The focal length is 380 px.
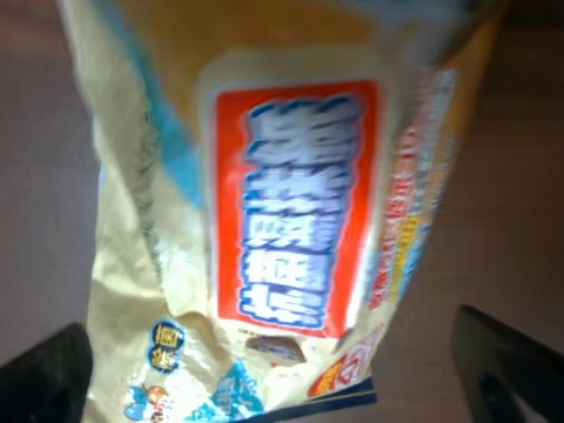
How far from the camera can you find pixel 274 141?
78 mm

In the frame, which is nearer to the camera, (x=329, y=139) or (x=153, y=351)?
(x=329, y=139)

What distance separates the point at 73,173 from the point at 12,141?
0.85 inches

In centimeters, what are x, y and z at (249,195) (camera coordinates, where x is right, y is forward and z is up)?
(-0.7, 8.6, 0.4)

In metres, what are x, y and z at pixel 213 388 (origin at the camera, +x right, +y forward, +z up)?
(-0.023, 0.128, -0.060)

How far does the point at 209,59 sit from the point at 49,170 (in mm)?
95

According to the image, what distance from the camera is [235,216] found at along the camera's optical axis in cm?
9.0

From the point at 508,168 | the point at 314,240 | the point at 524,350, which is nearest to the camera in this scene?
the point at 524,350

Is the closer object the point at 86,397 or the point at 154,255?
the point at 86,397

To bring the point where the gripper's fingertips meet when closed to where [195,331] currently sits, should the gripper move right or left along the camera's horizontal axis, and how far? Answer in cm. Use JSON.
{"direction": "left", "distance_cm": 2.2}

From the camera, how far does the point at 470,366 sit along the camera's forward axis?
84 mm

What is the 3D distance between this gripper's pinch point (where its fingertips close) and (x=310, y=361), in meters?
0.036

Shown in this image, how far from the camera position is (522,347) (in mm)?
72

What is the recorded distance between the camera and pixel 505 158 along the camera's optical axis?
0.143 m

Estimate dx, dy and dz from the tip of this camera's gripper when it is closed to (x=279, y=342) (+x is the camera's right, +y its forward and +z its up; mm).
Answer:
(4, 25, -7)

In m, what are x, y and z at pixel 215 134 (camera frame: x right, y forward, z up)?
(-0.013, 0.076, 0.015)

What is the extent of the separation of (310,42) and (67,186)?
4.24 inches

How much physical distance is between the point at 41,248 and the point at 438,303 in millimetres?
172

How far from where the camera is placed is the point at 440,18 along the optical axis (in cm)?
7.3

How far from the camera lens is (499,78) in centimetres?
12.9

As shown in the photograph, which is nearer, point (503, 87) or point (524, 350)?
point (524, 350)

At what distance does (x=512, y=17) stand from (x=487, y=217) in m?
0.072

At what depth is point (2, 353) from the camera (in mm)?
170

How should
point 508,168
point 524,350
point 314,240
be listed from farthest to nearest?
point 508,168
point 314,240
point 524,350

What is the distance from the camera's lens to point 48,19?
4.23 inches

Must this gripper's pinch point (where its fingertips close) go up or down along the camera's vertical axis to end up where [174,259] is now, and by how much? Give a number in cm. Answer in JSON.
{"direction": "up", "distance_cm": 2.1}

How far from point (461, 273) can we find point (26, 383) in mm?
161
